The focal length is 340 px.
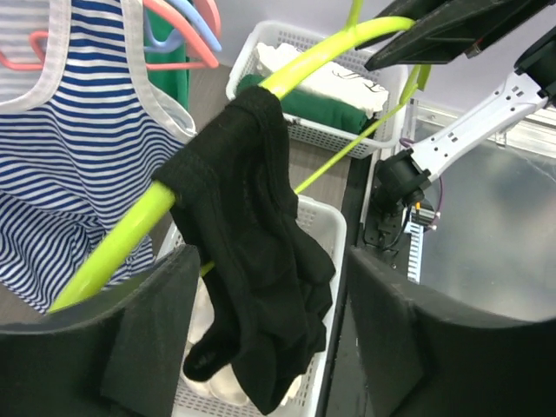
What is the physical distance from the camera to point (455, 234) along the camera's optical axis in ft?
2.26

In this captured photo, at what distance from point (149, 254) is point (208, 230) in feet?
1.55

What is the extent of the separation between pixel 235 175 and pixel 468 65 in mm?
790

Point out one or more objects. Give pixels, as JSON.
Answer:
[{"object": "hanger", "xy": [304, 69]}]

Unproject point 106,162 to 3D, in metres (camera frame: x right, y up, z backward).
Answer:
(-0.155, 0.043, -0.304)

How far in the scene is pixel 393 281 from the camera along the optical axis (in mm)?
100

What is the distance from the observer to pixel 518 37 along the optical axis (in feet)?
2.19

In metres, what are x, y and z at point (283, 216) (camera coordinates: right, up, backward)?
(0.003, -0.004, -0.218)

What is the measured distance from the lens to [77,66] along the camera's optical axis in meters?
0.24

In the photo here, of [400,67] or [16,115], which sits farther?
[400,67]

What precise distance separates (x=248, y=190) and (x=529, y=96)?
51.7cm

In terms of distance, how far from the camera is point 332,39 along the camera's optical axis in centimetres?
15.4

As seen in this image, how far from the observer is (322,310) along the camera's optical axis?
0.48 m

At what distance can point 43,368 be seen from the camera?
52 mm

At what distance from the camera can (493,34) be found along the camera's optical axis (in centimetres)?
23.6

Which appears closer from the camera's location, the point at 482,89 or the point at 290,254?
the point at 290,254

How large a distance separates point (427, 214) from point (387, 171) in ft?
0.58

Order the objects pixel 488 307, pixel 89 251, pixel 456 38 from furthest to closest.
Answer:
pixel 488 307, pixel 89 251, pixel 456 38
